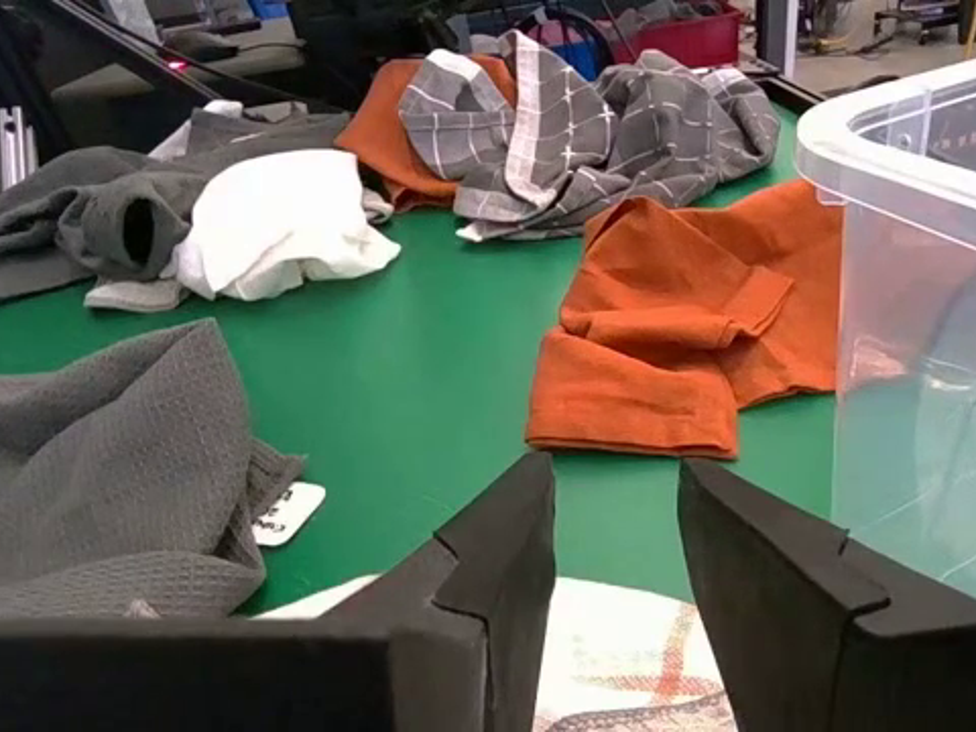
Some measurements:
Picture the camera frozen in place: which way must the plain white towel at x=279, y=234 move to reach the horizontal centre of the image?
right
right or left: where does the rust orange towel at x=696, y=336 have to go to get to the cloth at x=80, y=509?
left
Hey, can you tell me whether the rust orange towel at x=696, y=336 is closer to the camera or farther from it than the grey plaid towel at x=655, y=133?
closer
